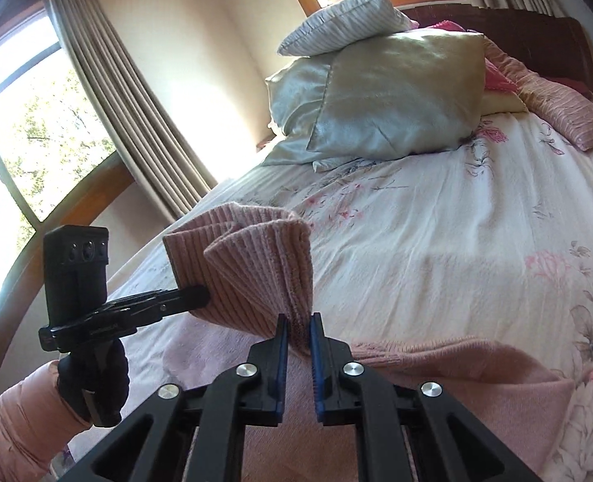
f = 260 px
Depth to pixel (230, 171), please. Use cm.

163.1

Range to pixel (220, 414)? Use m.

0.057

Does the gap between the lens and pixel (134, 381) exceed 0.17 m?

Yes.

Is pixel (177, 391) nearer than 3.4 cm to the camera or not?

No.

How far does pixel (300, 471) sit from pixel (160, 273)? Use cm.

53.1

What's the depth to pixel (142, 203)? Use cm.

119.6

